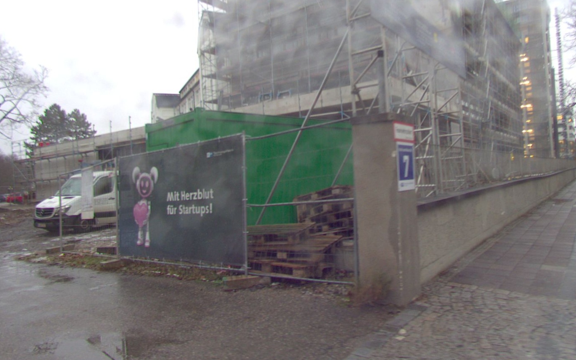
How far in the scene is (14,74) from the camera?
25.9 m

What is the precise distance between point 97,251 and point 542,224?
35.9 feet

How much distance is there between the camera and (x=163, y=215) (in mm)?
6929

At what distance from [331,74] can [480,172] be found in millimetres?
3691

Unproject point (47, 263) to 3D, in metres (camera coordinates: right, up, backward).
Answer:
(-5.09, -1.72, -9.21)

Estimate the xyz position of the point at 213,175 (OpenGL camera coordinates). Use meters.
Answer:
(-1.07, 0.07, -6.11)

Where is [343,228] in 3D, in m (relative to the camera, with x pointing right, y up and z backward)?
(0.98, -0.82, -7.37)

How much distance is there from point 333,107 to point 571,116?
43.0 ft

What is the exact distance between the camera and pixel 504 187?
8.84 m

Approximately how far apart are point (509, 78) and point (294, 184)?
5913 cm

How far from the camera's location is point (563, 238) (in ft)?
26.0

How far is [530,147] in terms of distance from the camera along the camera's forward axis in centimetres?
6561

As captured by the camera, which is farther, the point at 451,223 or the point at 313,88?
the point at 313,88

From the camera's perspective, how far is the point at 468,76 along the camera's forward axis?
919cm

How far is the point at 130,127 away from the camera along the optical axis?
31.6 meters

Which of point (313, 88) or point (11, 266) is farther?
point (313, 88)

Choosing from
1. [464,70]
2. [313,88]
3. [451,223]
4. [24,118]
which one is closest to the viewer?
[451,223]

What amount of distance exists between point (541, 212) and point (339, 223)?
872cm

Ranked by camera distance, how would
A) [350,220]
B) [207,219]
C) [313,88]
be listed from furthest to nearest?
1. [313,88]
2. [350,220]
3. [207,219]

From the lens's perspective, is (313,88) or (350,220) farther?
(313,88)

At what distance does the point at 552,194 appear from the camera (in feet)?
57.8

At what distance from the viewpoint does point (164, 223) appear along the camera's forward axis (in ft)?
22.4

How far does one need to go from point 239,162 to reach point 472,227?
153 inches
